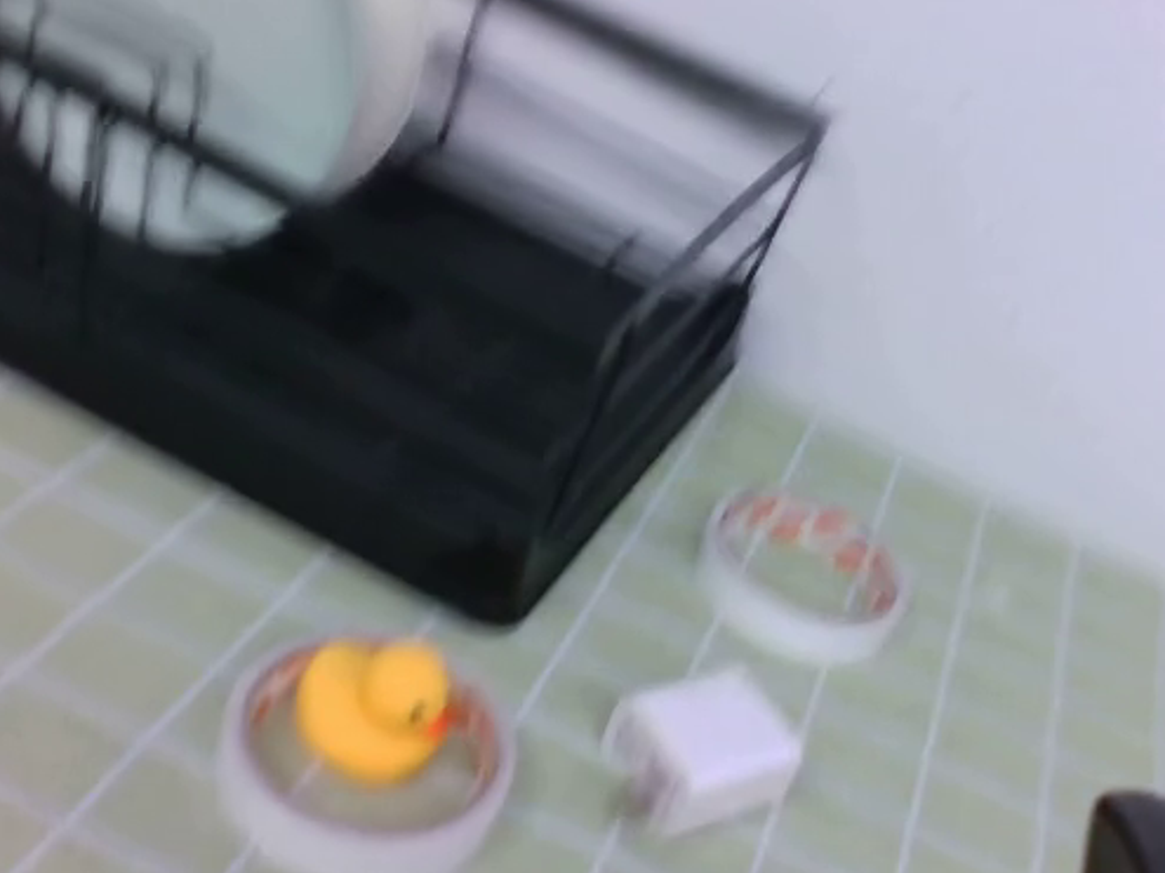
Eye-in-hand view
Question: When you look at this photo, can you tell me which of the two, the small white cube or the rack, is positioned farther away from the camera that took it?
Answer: The rack

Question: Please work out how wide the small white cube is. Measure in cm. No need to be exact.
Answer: Approximately 6 cm

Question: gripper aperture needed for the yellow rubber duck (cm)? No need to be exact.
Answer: Approximately 4 cm

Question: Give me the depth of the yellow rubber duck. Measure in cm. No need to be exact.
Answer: Approximately 41 cm

